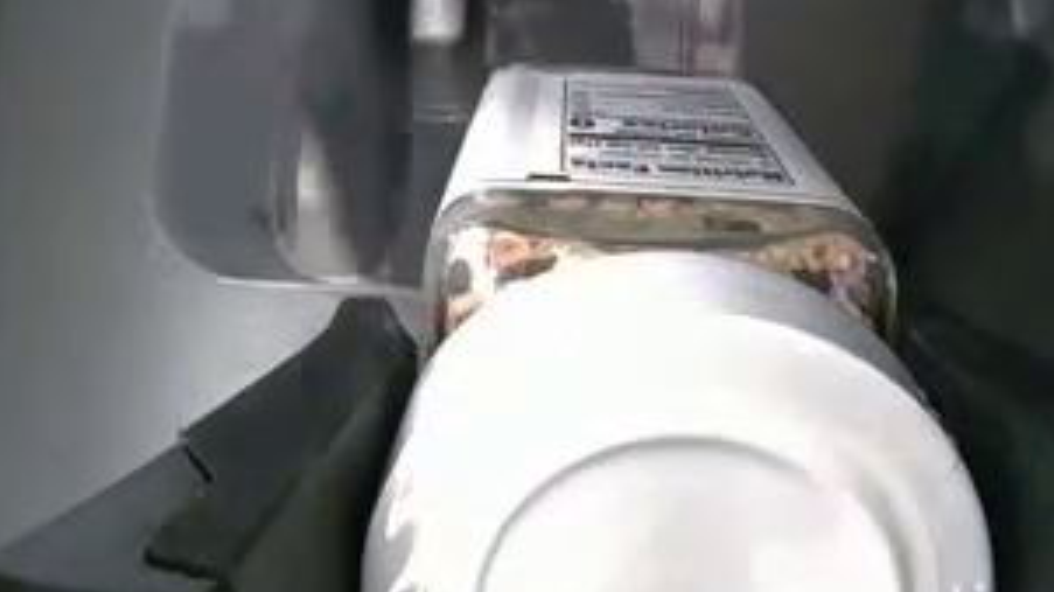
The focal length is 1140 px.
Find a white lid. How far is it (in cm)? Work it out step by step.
Pixel: (677, 562)
Edge pixels: (379, 514), (978, 514)
Span in pixels = 978 − 379 = 599 px
Actual span ≈ 4.1 cm
Depth = focal length × actual span ÷ span in pixels = 1140 × 4.1 ÷ 599 = 7.8 cm
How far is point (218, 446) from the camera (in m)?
0.073
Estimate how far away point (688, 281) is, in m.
0.081
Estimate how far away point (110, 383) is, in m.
0.323
